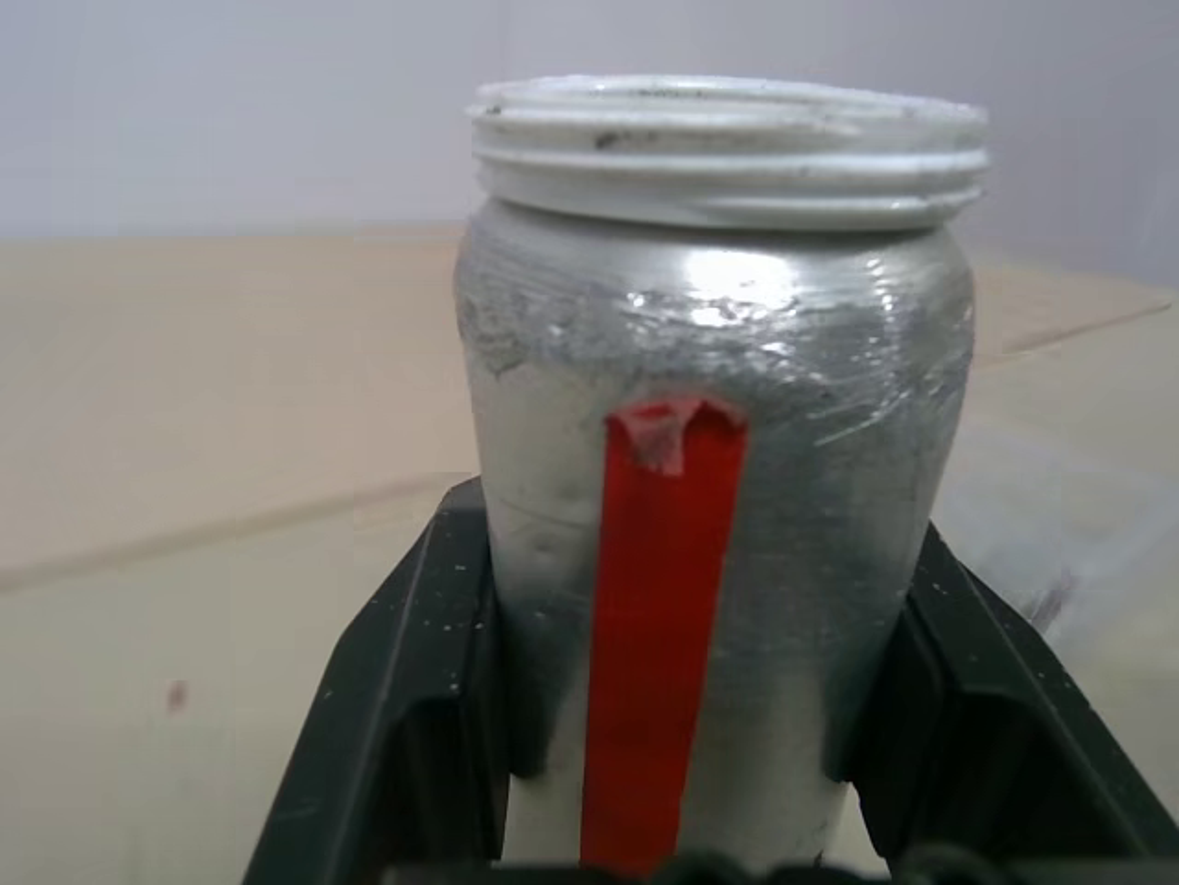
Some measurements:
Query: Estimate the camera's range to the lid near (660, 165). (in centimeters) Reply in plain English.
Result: From the lens, the lid near (660, 165) is about 5.2 cm away.
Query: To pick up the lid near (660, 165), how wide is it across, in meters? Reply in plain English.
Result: The width of the lid near (660, 165) is 0.010 m.
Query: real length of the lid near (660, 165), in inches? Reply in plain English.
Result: The object referred to as the lid near (660, 165) is roughly 1.6 in long.
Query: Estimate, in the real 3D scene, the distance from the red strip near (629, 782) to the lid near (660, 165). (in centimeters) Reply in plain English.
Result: In the real scene, the red strip near (629, 782) and the lid near (660, 165) are separated by 5.2 cm, point to point.
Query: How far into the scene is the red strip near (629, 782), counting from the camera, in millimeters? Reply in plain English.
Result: Looking through the camera, the red strip near (629, 782) is about 64 mm away.
